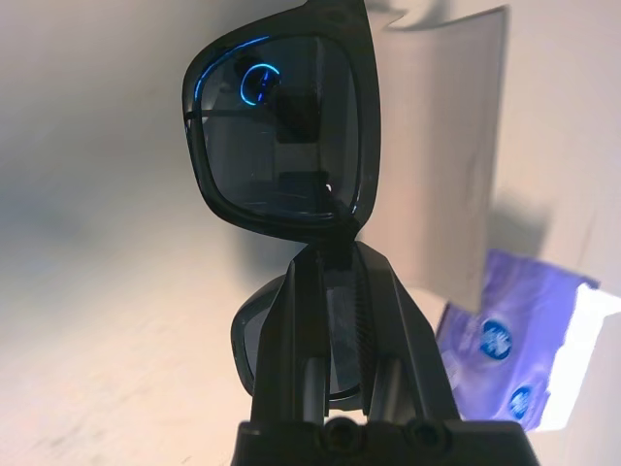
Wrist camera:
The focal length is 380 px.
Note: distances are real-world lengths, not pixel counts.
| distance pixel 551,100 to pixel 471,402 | 23 centimetres |
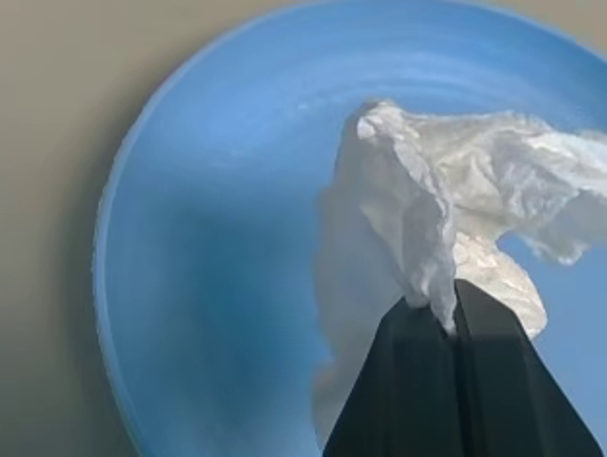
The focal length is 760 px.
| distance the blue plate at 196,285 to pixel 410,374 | 11 centimetres |
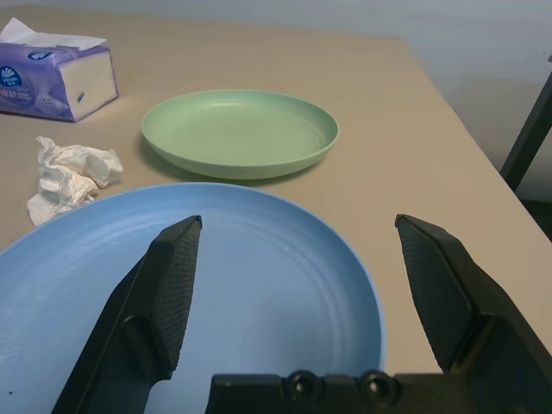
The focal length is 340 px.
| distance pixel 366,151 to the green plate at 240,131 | 14 centimetres |
